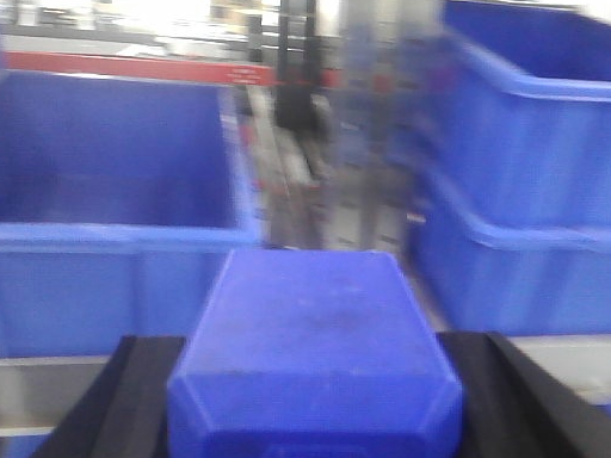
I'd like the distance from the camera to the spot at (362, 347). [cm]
9
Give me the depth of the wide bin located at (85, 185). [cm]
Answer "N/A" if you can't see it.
103
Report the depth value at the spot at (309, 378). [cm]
8
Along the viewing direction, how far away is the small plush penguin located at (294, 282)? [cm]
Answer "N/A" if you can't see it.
N/A
